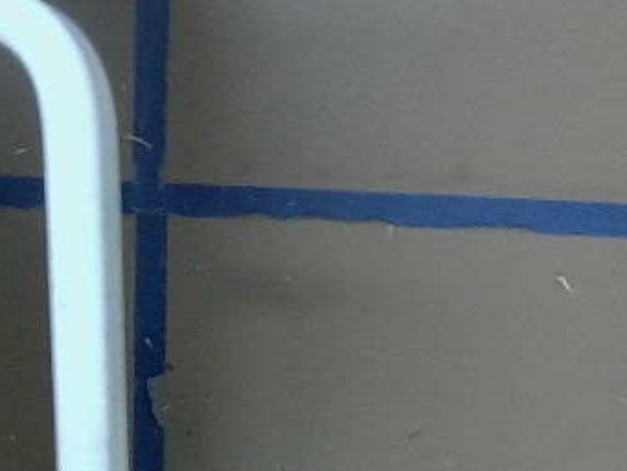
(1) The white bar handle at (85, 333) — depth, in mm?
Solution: 128
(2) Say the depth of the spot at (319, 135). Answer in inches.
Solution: 9.8
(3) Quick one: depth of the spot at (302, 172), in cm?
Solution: 25.0
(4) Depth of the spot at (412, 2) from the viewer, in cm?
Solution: 24.3
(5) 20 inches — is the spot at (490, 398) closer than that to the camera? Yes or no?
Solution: Yes
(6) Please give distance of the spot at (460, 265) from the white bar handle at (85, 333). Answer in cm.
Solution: 14.3
